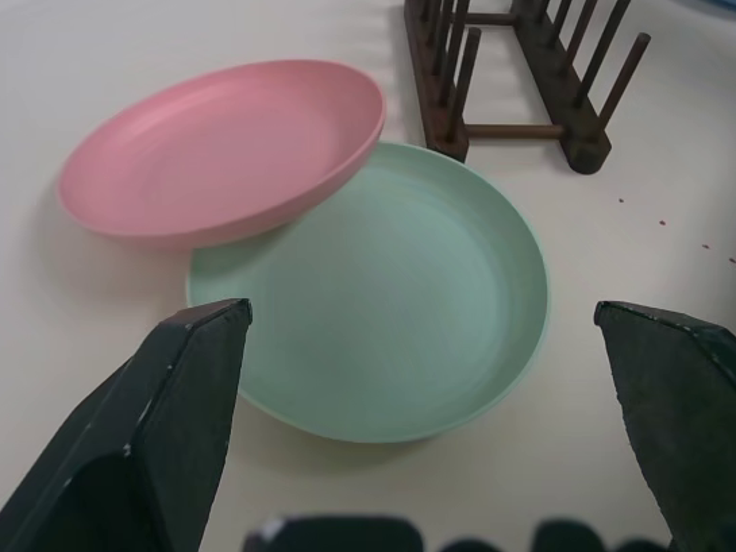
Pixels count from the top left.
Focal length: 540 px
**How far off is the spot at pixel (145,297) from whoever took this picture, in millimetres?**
292 millimetres

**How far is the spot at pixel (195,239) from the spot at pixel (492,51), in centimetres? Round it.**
30 centimetres

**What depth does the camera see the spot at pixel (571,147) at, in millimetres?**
345 millimetres

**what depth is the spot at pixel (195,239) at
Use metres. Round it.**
0.25 metres

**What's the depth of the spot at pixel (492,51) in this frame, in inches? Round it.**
17 inches

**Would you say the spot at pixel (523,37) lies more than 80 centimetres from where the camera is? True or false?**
false

